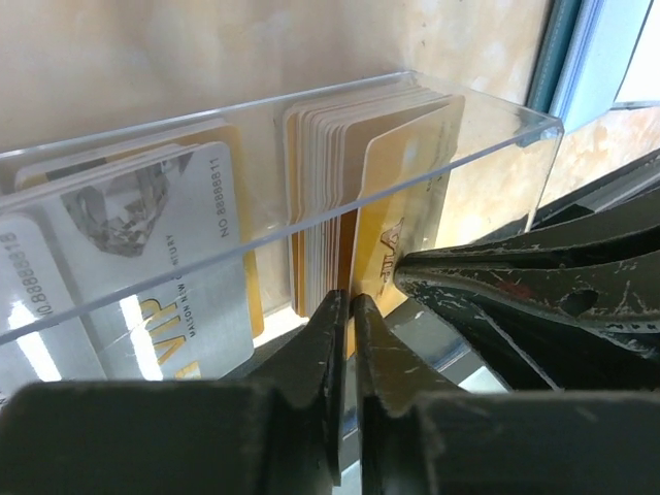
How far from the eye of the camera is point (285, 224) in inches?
6.35

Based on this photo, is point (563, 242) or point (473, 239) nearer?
point (563, 242)

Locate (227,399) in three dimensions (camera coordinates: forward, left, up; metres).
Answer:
(0.033, 0.007, -0.011)

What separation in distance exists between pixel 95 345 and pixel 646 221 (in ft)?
0.464

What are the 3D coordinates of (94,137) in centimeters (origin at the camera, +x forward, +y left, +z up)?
(11.3, 5.9, 2.8)

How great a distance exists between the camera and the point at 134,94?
0.114m

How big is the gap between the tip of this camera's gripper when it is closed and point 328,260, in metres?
0.017

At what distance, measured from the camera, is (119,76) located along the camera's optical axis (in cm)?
11.0

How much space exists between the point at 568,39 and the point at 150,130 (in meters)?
0.200

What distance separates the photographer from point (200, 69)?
0.121m

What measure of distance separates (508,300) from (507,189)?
162 mm

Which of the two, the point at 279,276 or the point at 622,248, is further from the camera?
the point at 279,276

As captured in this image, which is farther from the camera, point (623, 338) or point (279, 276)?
point (279, 276)

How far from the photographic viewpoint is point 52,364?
0.110m

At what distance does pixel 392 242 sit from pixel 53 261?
105 mm

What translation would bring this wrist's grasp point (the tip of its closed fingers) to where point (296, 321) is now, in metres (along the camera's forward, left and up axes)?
(0.051, 0.021, -0.013)

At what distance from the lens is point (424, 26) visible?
0.161 meters

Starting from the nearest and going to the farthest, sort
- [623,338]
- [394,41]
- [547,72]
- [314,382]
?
[314,382]
[623,338]
[394,41]
[547,72]

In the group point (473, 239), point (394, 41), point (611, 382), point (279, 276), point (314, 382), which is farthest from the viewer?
point (473, 239)

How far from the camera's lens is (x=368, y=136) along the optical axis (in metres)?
0.133

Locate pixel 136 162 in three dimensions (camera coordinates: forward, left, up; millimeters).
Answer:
(106, 45, 20)

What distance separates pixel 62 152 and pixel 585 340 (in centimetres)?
14.5

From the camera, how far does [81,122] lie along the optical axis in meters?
0.111

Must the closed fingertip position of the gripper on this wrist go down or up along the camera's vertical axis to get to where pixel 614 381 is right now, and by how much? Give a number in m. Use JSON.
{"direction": "down", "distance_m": 0.018}

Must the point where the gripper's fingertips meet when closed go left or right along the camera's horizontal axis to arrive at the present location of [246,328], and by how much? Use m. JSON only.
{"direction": "left", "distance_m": 0.036}

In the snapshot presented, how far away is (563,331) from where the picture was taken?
12.3cm

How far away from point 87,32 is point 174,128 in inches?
1.14
